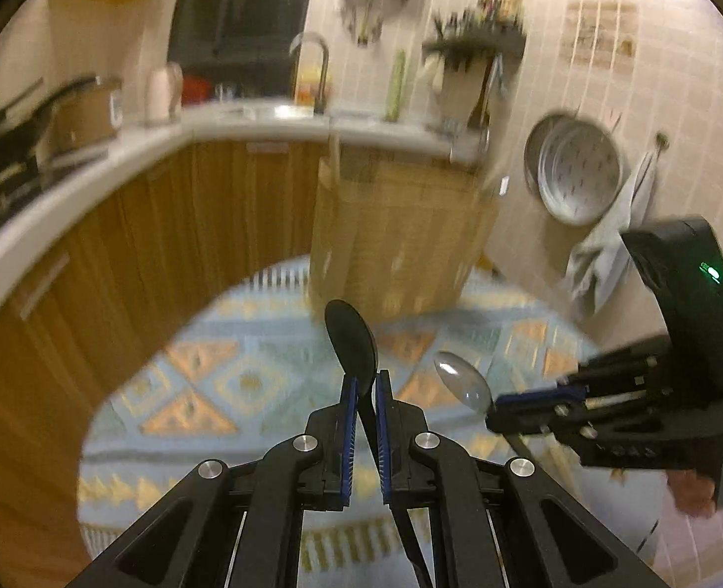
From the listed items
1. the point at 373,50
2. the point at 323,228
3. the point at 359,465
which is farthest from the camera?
the point at 373,50

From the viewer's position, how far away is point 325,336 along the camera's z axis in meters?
0.297

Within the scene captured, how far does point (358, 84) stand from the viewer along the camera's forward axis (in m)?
1.260

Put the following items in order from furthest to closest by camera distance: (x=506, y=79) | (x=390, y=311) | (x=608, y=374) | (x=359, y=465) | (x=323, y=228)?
(x=506, y=79), (x=390, y=311), (x=323, y=228), (x=359, y=465), (x=608, y=374)

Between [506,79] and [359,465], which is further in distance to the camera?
[506,79]

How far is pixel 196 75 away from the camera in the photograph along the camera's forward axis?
1.078 metres

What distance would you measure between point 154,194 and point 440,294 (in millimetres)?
740

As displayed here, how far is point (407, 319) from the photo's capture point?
1.109 ft

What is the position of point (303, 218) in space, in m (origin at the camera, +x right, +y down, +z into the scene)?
(-0.212, -0.276, 1.089)

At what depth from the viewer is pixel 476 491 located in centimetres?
5.8

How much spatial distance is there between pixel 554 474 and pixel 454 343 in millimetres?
181

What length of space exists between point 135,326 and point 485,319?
71.8 cm

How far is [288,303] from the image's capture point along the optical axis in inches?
12.70

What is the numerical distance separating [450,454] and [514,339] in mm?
324

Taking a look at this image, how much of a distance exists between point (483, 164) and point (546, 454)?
1053 millimetres

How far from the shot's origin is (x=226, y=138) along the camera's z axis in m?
0.834

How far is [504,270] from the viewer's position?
0.931m

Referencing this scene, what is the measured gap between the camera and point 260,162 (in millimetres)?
919

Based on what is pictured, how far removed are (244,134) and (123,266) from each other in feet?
1.893

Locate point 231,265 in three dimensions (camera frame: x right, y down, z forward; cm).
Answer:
(-52.3, -11.9, 114.8)

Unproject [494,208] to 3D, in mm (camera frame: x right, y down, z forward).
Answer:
(136, -89, 285)

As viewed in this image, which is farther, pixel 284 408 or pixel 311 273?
pixel 311 273

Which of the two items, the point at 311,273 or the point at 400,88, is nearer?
the point at 311,273
